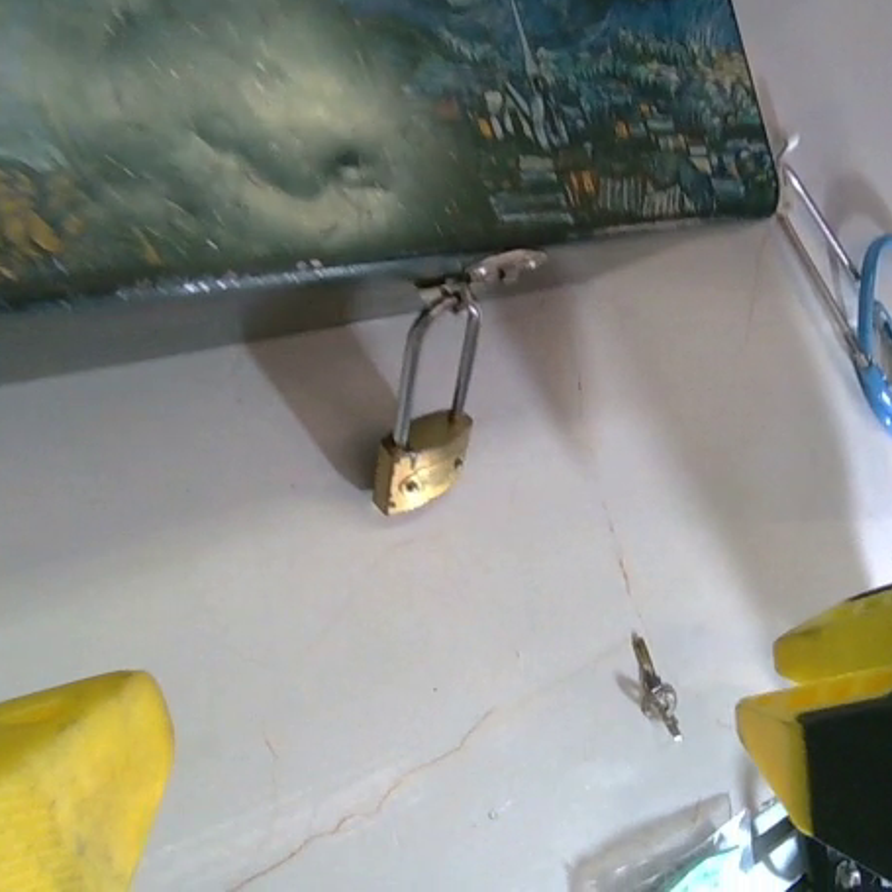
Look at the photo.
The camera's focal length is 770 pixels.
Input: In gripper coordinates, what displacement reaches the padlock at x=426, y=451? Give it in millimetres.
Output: Left by 35 millimeters, down by 32 millimeters and forward by 126 millimeters
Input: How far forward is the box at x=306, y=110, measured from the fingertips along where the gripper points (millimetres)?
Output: 83 millimeters
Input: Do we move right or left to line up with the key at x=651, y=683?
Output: Right
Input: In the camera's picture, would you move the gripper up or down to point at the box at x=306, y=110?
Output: Up
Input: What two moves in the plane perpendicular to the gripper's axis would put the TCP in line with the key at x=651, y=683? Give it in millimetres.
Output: Right by 42 millimeters and down by 155 millimeters
